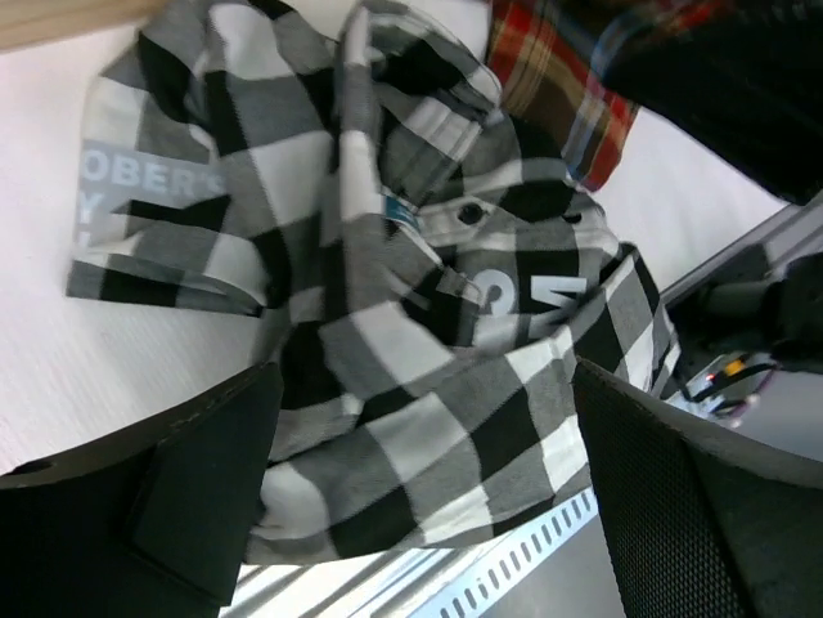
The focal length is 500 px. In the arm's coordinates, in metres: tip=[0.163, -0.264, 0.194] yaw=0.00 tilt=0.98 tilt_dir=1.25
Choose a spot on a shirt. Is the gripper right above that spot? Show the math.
Shirt: at (343, 192)
Where the gripper would land: (365, 362)
Offset right in the image ≈ -0.007 m
Offset up in the image ≈ 0.067 m
Image right, in the arm's axes = (cos(yaw), sin(yaw)) = (cos(0.00), sin(0.00)) = (1.000, 0.000)
Image up, in the arm's axes = (-sin(yaw), cos(yaw)) = (0.000, 1.000)
Move = offset right × image right + offset up × image up = -0.007 × (1.000, 0.000) + 0.067 × (0.000, 1.000) = (-0.007, 0.067) m
Target = tip + move = (0.163, -0.264) + (-0.007, 0.067) = (0.156, -0.197) m
Distance to move = √((-0.007)² + 0.067²) = 0.067 m
Lined up (within 0.02 m)? 0.067 ≥ 0.02, so no
